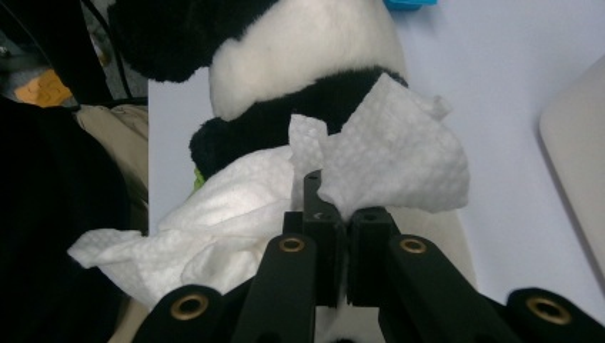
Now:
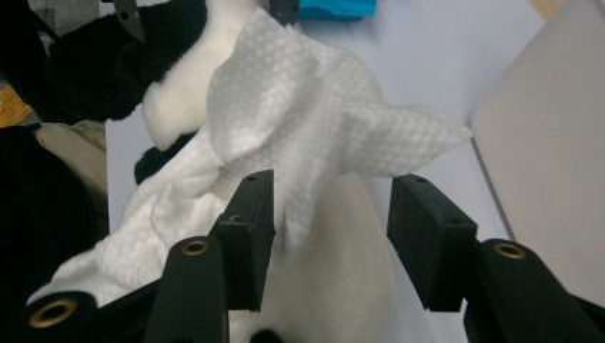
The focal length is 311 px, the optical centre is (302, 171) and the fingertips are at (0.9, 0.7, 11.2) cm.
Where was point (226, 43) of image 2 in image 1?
[316, 2]
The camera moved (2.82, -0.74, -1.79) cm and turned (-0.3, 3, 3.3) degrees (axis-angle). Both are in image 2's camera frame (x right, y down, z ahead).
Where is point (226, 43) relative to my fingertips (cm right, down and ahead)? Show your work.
In image 1: (316, 2)
Lens distortion: small
Corrected for the turn = (316, 2) rotated by (0.3, -3, -3.3) degrees = (290, 0)
Disparity in x = 290 - 226 = 64 px
Pixels from centre = 290 - 302 = -12 px
Depth = (focal length × move right - pixels from centre × move ahead) / disparity = (311 × 2.82 - (-12) × (-1.79)) / 64 = (877.02 - 21.48) / 64 = 855.54 / 64 = 13.4 cm
Right of the camera = (x - centre x) × depth / focal length = (226 - 302) × 13.4 / 311 = -3.3 cm
Down from the camera = (y - centre y) × depth / focal length = (43 - 171) × 13.4 / 311 = -5.5 cm
From the fingertips = (right, down, depth) - fingertips = (-3.3, -5.5, 13.4) - (0.9, 0.7, 11.2) = (-4.2, -6.2, 2.2) cm
Between the fingers? no
